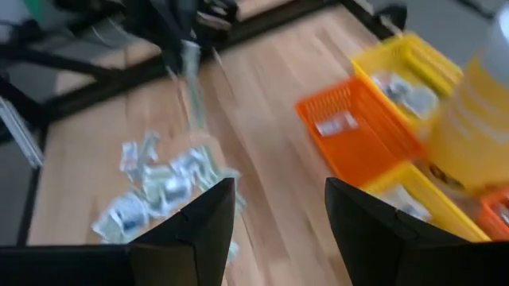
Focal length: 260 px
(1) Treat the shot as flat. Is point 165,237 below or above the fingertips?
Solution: below
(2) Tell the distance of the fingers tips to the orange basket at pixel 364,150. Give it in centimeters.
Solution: 31.5 centimeters
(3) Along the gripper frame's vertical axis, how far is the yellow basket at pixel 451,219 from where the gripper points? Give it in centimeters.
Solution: down: 12.3 centimeters
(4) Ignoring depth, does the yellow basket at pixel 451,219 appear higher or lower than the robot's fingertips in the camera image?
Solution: lower
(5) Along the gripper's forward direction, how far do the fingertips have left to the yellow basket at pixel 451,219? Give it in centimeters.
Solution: 13.8 centimeters
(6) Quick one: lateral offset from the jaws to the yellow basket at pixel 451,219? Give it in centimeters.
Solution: right: 20.1 centimeters
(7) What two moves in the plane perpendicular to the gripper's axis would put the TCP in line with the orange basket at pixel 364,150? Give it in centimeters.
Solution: right: 14.8 centimeters, down: 9.1 centimeters
